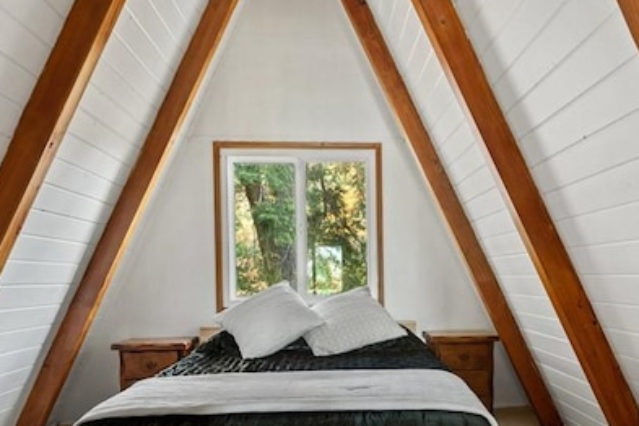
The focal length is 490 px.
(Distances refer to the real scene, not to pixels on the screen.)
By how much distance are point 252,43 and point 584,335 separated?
2952 mm

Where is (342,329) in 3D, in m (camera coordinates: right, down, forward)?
(0.14, 0.67, 2.76)

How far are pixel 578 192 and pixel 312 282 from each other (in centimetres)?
230

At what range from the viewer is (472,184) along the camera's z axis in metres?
2.59

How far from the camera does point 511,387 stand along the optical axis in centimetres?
339

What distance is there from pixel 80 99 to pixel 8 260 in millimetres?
775

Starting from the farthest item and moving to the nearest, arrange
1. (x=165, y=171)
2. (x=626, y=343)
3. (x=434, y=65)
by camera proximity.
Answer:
(x=165, y=171), (x=434, y=65), (x=626, y=343)

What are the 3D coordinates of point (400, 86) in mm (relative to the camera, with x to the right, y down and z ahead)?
(489, -728, 2932)

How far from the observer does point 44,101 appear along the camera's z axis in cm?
187

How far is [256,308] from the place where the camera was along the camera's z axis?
9.73 ft

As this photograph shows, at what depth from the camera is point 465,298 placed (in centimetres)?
349

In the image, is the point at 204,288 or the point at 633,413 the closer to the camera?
the point at 633,413

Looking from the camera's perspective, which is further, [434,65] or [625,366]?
[434,65]

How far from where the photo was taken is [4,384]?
9.02ft

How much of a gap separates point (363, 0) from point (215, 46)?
34.7 inches

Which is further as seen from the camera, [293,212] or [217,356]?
[293,212]

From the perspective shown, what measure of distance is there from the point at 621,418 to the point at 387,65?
220cm

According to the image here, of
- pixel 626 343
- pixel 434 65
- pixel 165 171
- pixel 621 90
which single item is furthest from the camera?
pixel 165 171

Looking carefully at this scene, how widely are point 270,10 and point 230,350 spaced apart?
239 cm

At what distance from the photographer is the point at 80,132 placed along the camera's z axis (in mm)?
2339

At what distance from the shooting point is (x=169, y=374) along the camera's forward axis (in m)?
2.29

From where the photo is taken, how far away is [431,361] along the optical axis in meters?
2.35

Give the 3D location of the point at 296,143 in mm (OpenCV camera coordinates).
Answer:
(-145, -484, 3671)
